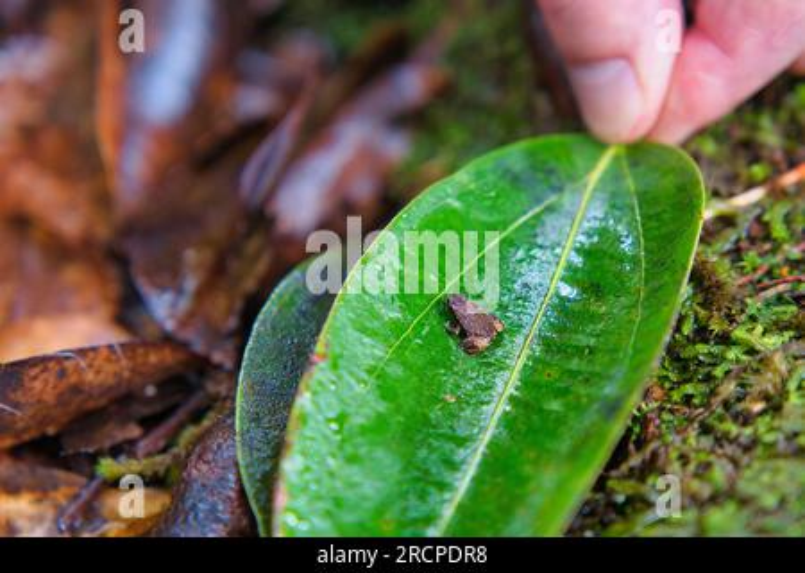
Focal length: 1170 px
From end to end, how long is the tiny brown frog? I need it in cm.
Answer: 1.1 centimeters.
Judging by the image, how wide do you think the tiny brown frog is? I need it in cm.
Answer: 0.7 centimeters.
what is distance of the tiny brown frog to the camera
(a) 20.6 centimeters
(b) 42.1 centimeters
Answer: a
